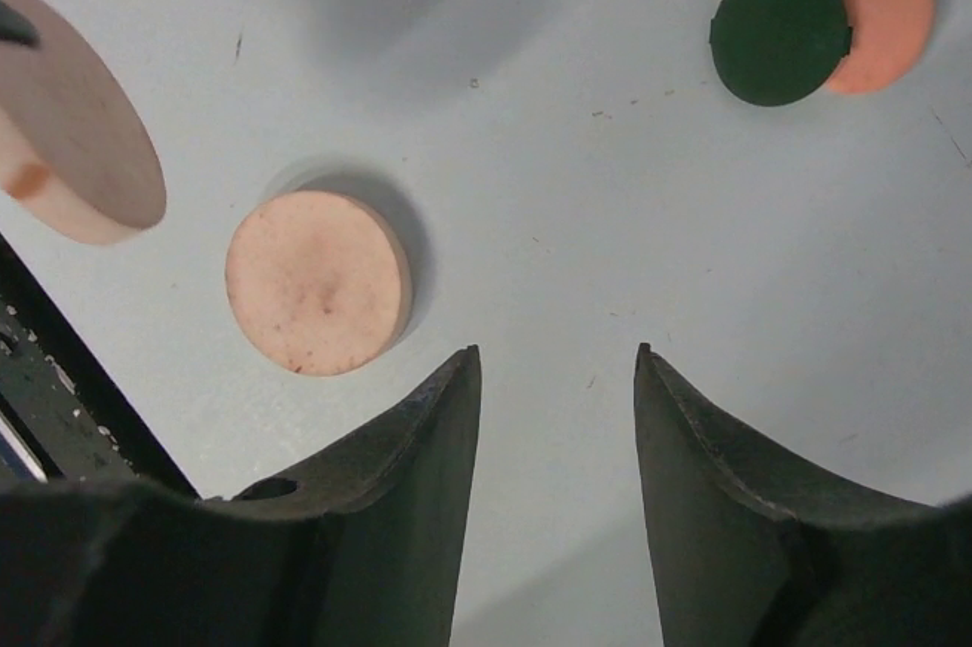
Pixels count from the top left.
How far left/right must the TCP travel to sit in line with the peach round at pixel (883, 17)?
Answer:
12.5 centimetres right.
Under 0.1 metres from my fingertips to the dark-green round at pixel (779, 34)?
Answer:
No.
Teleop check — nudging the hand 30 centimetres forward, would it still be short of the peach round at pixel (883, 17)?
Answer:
No.
